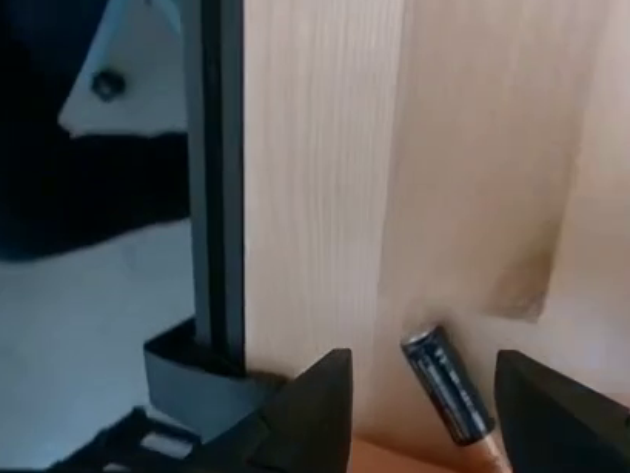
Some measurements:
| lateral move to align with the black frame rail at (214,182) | 6.0 cm left |
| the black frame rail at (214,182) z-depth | 14.7 cm |
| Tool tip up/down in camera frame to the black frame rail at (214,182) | up |
